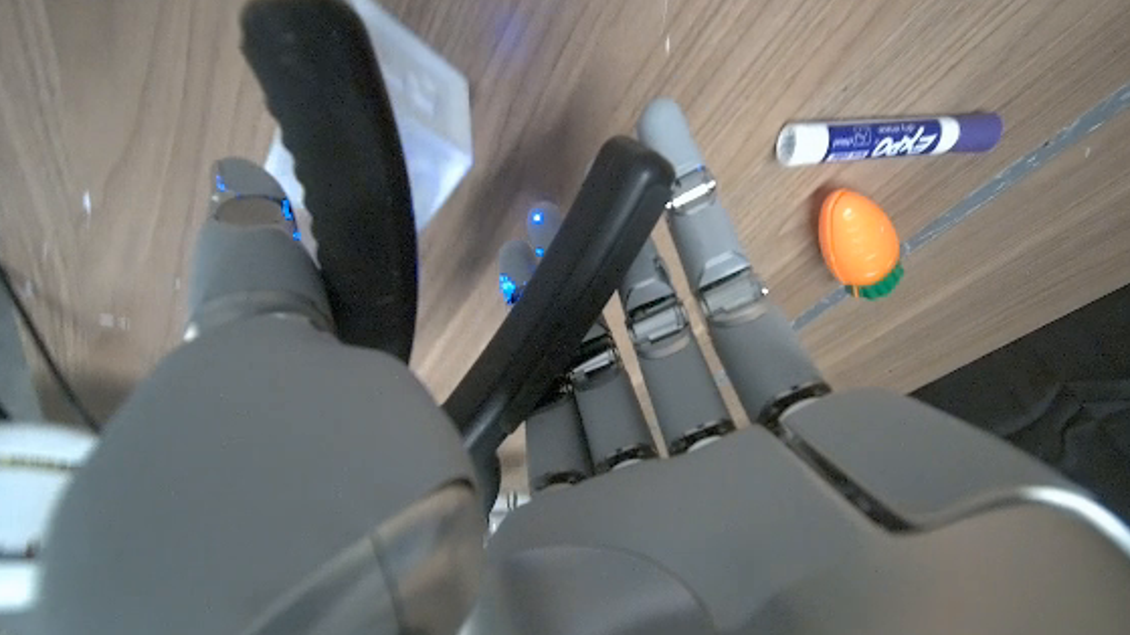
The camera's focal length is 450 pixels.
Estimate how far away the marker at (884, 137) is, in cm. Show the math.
True size ≈ 11.9 cm
Edge pixels: (774, 146), (1002, 128)
Size in the image = √((1002 − 774)² + (146 − 128)²) = 229 px
Depth = focal length × true size / size in the image = 450 × 11.9 / 229 = 23.4 cm
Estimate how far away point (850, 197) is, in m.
0.25
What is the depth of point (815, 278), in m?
0.33
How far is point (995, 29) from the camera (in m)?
0.21
